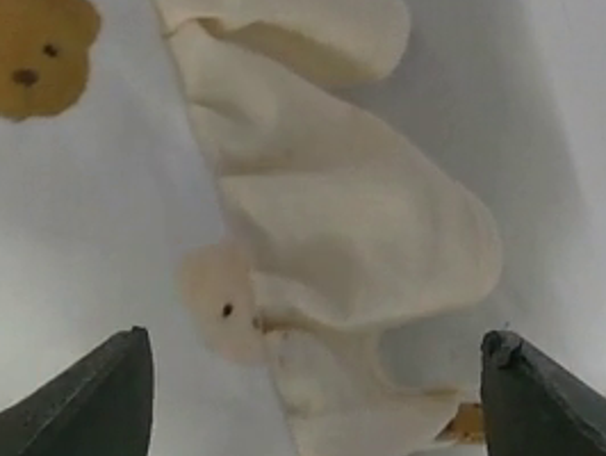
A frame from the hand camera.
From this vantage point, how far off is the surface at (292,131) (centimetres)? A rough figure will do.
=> Roughly 24 centimetres from the viewpoint.
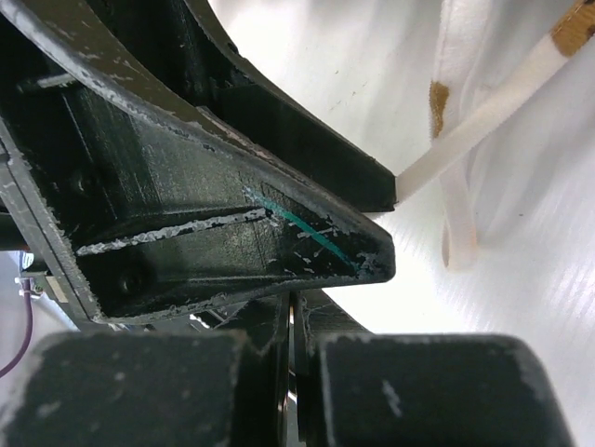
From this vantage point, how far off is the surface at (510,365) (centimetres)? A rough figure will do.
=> Roughly 3 centimetres from the viewpoint.
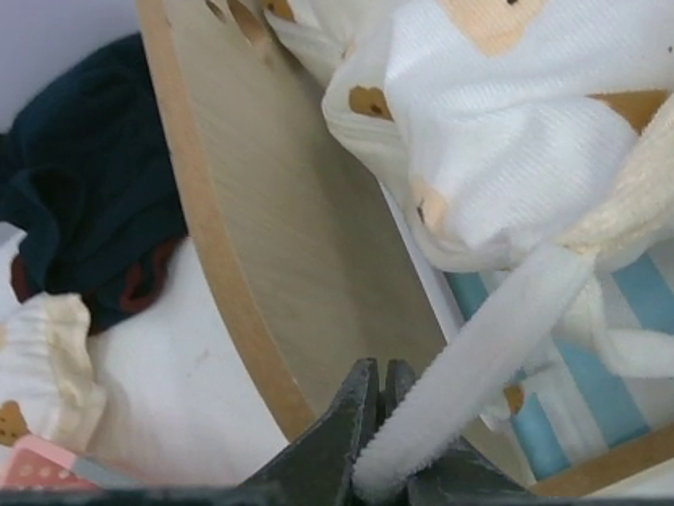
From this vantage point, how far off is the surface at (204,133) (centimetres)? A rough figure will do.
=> Roughly 22 centimetres from the viewpoint.
